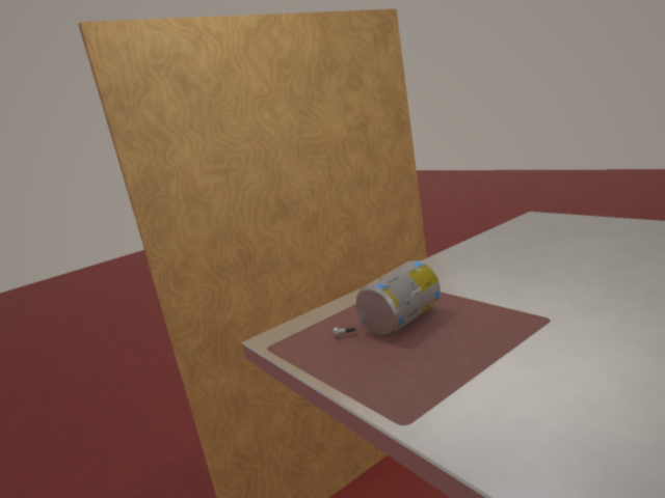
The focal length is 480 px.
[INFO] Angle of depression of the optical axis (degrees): 16
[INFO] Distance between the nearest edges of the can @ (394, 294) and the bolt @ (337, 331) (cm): 1.2
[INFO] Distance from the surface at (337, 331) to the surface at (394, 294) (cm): 10.0
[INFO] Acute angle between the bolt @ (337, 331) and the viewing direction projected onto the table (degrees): 89
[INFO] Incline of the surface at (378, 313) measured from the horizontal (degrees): 90
